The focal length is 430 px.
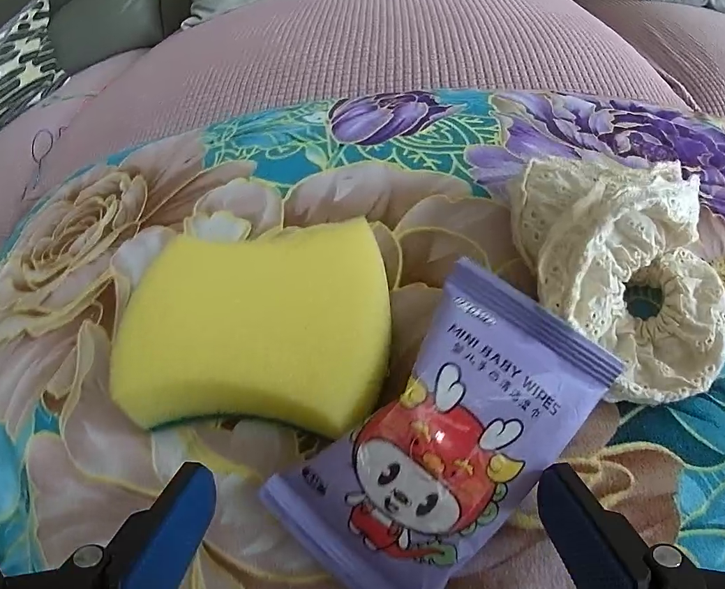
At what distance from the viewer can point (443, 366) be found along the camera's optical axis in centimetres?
11.3

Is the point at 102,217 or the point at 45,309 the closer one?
the point at 45,309

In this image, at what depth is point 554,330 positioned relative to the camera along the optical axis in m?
0.12

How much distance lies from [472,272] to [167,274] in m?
0.11

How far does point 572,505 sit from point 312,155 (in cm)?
21.0

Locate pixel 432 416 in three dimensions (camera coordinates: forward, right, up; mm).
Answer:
(107, 18, -31)

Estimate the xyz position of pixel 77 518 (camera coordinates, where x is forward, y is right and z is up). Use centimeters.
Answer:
(13.0, -12.0, -8.8)

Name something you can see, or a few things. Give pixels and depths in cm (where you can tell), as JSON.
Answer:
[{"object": "yellow sponge", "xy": [250, 330], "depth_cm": 13.1}, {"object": "cream lace scrunchie", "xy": [626, 282]}]

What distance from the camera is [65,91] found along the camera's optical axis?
0.63m

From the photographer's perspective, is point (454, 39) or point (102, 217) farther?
point (454, 39)

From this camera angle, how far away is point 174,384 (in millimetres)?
127

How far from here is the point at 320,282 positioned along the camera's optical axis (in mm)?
138

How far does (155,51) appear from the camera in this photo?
53.3 centimetres

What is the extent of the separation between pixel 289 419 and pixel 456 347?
0.05 metres

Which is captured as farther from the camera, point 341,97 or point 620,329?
point 341,97

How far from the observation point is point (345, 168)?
0.717ft

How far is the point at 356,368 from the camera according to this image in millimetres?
121

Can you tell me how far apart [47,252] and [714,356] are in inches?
14.50
